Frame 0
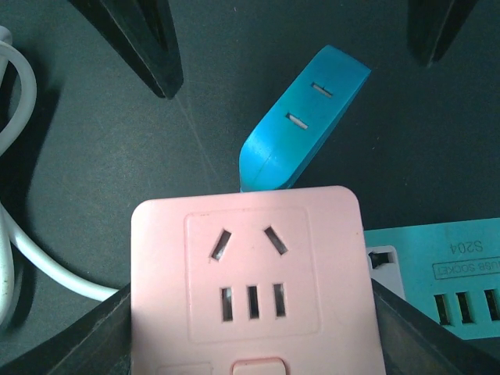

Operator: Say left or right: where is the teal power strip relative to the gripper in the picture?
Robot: right
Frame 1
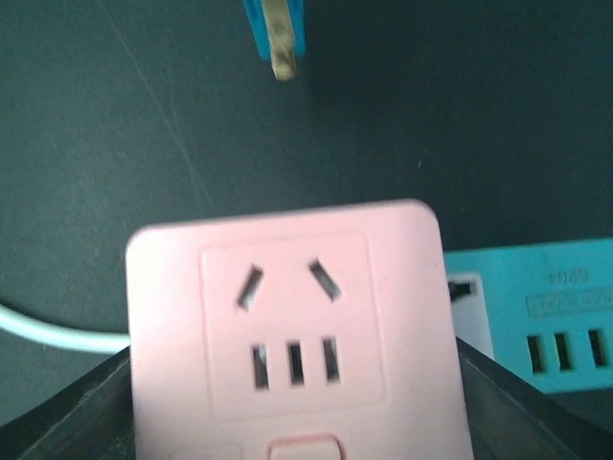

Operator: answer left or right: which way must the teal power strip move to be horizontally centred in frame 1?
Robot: left
